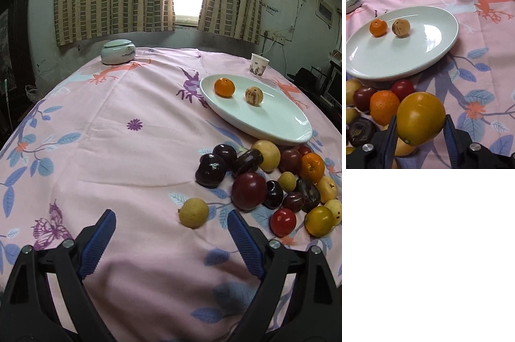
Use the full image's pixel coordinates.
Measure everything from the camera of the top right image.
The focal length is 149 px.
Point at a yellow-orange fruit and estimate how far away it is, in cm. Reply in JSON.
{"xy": [420, 118], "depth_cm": 9.6}
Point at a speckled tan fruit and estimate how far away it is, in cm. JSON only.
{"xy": [400, 27], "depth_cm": 30.2}
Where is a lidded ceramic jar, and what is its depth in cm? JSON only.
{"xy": [349, 2], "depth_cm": 55.9}
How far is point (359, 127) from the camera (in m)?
0.178
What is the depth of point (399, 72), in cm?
20.7
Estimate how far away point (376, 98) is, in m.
0.179
